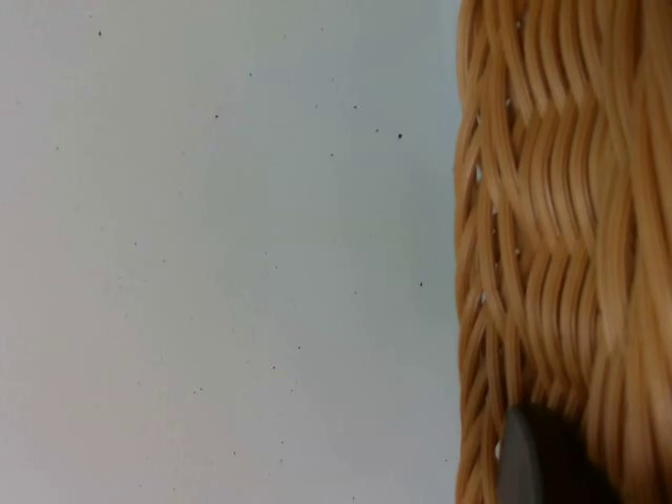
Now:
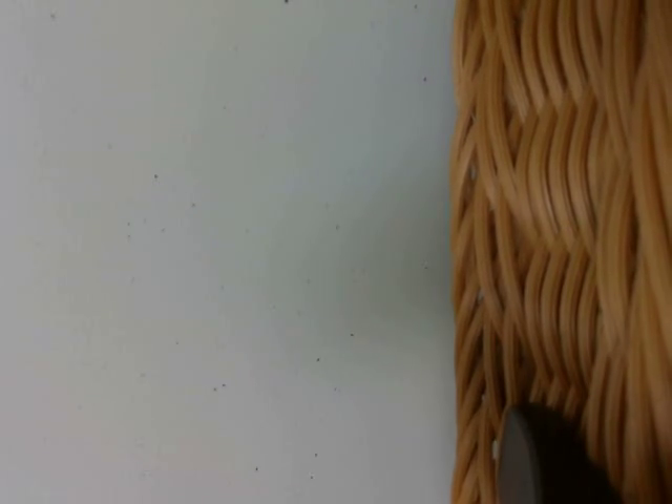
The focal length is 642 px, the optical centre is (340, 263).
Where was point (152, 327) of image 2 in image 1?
[147, 352]
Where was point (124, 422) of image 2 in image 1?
[133, 421]
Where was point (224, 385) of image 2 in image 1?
[203, 392]
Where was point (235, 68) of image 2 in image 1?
[189, 172]
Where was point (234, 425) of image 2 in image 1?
[214, 422]
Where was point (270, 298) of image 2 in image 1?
[231, 326]
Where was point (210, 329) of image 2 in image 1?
[189, 352]
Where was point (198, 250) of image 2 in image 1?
[175, 296]
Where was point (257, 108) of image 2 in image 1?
[208, 196]
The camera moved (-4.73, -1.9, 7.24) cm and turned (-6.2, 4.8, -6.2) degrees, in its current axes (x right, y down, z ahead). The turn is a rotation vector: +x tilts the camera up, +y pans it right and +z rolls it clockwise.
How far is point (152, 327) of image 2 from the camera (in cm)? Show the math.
Same point in image 1: (147, 352)
Lens distortion: small
Without the rotation = (147, 352) rotated by (6.2, -4.8, 6.2) degrees = (83, 259)
Shift in x = 83 - 152 = -69 px
Pixels from centre = 83 - 340 = -257 px
Depth = (focal length × move right - pixels from centre × move ahead) / shift = (642 × (-4.73) - (-257) × 7.24) / (-69) = (-3036.66 - (-1860.68)) / (-69) = -1175.98 / (-69) = 17.0 cm
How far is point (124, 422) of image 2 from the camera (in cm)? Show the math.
Same point in image 1: (133, 421)
Lens distortion: small
Without the rotation = (133, 421) rotated by (6.2, -4.8, 6.2) degrees = (64, 327)
Shift in y = 327 - 422 = -95 px
Pixels from centre = 327 - 263 = 64 px
Depth = (focal length × move down - pixels from centre × move ahead) / shift = (642 × (-1.9) - 64 × 7.24) / (-95) = (-1219.8 - 463.36) / (-95) = -1683.16 / (-95) = 17.7 cm
